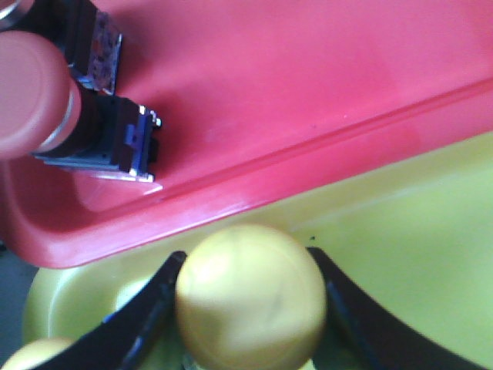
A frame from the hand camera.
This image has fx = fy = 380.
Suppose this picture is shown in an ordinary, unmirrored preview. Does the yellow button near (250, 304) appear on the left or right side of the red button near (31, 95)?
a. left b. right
b
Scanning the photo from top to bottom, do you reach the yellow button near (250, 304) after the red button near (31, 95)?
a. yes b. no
a
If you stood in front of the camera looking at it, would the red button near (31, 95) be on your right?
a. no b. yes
b
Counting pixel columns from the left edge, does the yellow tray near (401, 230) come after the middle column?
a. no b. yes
b
